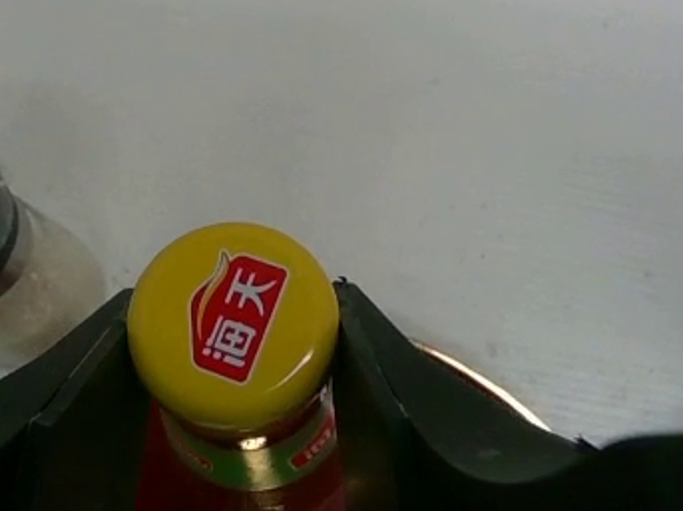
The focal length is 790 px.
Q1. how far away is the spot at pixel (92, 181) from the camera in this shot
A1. I'd estimate 37.1 cm.

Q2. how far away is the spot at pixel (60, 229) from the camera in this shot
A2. I'd estimate 32.9 cm.

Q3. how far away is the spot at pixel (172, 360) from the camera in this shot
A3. I'd estimate 11.6 cm.

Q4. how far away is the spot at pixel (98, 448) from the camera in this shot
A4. I'd estimate 10.0 cm.

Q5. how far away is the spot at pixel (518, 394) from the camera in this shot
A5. I'd estimate 34.2 cm.

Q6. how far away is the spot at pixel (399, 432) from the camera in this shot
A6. I'd estimate 8.2 cm.

